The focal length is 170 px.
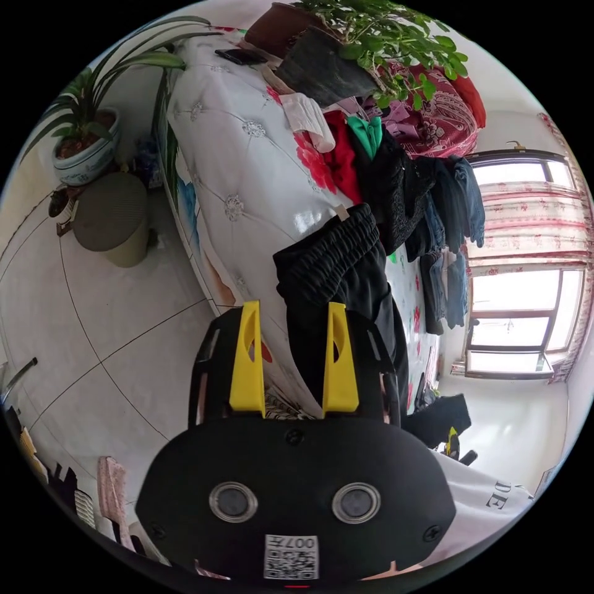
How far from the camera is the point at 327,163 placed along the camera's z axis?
31.0cm

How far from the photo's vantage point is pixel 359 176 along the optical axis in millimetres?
339
